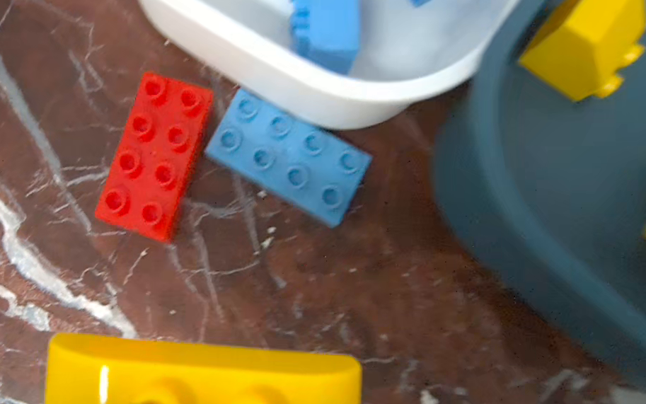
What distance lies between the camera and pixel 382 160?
226 mm

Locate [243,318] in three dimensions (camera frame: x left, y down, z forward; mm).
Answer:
(35, 46, 203)

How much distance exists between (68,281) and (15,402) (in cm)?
5.2

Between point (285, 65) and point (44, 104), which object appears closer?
point (285, 65)

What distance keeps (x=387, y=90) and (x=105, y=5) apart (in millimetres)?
149

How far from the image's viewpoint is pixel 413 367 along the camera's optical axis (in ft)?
0.697

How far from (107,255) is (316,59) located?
11.9 cm

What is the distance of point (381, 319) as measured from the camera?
0.214m

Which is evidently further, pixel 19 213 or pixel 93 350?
pixel 19 213

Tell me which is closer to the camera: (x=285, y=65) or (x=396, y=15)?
(x=285, y=65)

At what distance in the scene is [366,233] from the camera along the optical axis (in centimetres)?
21.9

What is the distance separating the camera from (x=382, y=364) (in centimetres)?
21.0

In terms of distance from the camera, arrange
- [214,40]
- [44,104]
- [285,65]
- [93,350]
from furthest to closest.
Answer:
1. [44,104]
2. [214,40]
3. [285,65]
4. [93,350]

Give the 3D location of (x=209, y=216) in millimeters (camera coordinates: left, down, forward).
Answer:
(51, 6, 207)

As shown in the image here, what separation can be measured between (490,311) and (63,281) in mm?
180

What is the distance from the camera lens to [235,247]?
0.680ft

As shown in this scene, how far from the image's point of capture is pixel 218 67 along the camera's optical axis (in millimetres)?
206

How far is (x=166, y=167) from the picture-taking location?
0.187 m

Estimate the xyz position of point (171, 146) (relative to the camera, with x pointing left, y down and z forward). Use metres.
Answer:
(0.063, -0.021, 0.190)

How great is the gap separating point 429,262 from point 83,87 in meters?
0.172

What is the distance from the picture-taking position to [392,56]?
0.233 metres

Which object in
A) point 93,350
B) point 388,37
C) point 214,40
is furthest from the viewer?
point 388,37
